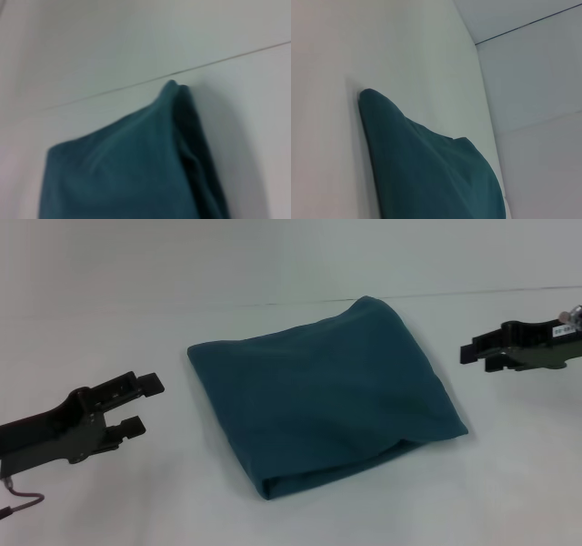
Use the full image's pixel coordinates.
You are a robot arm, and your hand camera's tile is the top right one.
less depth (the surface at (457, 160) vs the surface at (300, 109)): the surface at (300, 109)
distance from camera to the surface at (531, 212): 864 mm
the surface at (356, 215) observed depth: 271 mm
